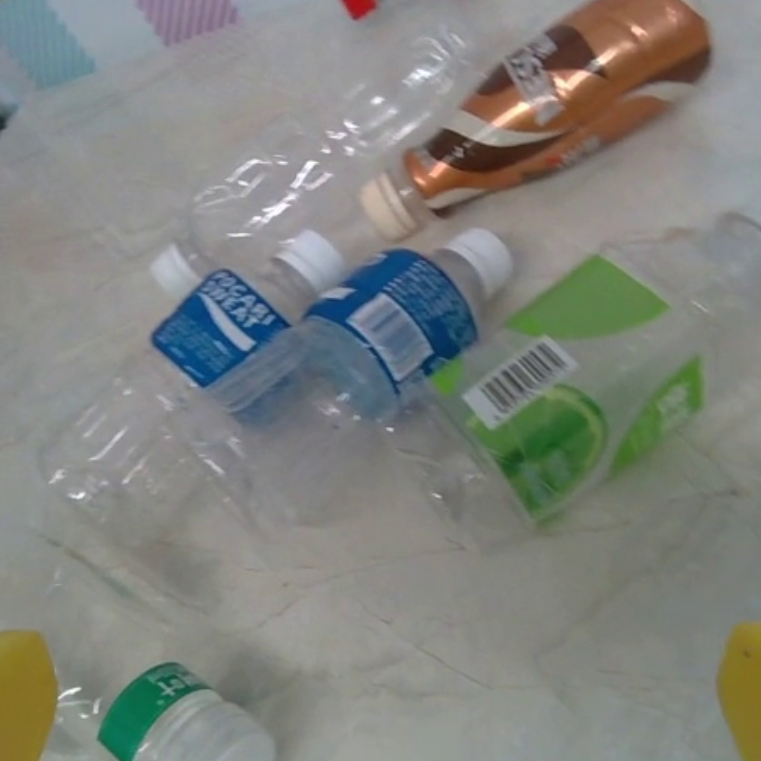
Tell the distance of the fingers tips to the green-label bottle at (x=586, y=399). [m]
Approximately 0.13 m.

